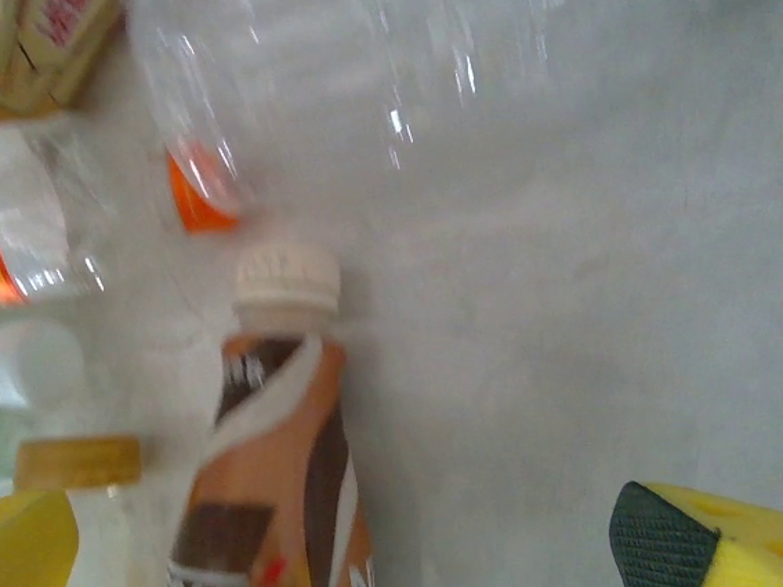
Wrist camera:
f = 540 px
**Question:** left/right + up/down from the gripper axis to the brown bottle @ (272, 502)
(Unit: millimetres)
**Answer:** 17 left; 31 down

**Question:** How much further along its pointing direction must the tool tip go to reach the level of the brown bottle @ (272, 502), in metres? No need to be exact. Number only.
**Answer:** 0.03

